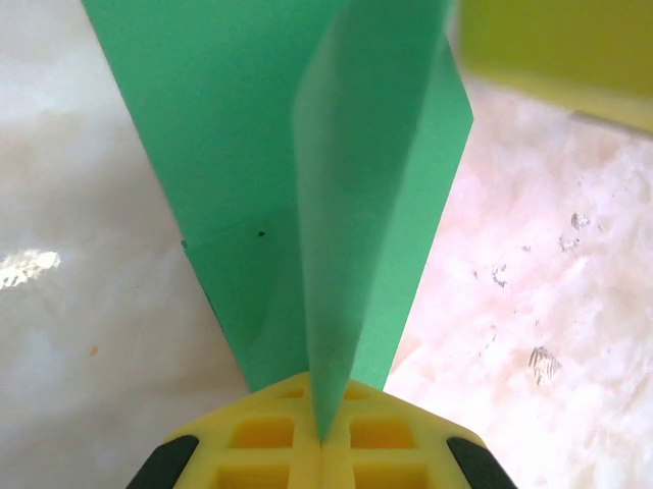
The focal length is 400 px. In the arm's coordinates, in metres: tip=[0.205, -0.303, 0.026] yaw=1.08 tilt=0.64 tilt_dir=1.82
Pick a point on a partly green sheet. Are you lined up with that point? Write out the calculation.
Partly green sheet: pixel (209, 71)
Spot straight below the gripper: (297, 375)
Error right in the image ≈ -0.023 m
Error up in the image ≈ 0.075 m
Image right, in the arm's axes = (cos(yaw), sin(yaw)) = (cos(1.08), sin(1.08)) = (0.471, 0.882)
Image up, in the arm's axes = (-sin(yaw), cos(yaw)) = (-0.882, 0.471)
Move = error right × image right + error up × image up = -0.023 × (0.471, 0.882) + 0.075 × (-0.882, 0.471) = (-0.077, 0.015) m
Target = tip + move = (0.205, -0.303) + (-0.077, 0.015) = (0.128, -0.288) m
Distance to move = √((-0.077)² + 0.015²) = 0.078 m
Lined up (within 0.02 m)? 0.078 ≥ 0.02, so no
